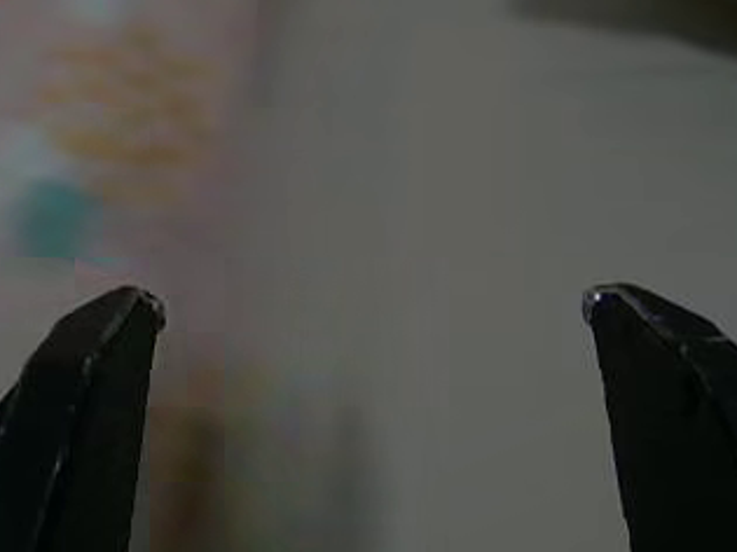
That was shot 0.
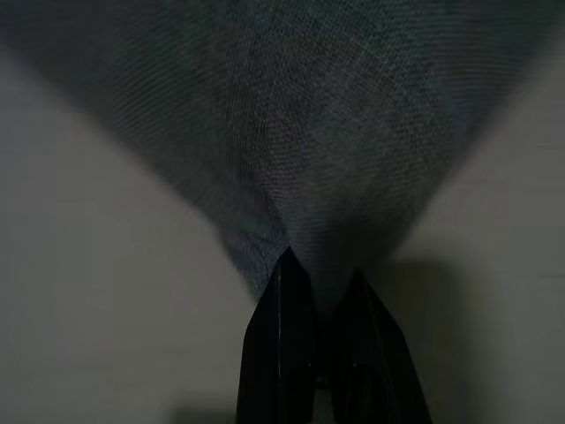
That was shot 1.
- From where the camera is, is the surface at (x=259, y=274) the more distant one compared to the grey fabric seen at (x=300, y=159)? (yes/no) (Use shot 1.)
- yes
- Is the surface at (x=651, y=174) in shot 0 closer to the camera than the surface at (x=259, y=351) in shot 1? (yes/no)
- no
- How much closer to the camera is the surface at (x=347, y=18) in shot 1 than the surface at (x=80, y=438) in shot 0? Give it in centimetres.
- 2.1 cm
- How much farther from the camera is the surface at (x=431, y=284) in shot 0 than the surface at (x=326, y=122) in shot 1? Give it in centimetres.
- 28.8 cm
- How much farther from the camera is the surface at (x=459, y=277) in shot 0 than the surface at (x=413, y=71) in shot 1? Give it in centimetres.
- 29.2 cm
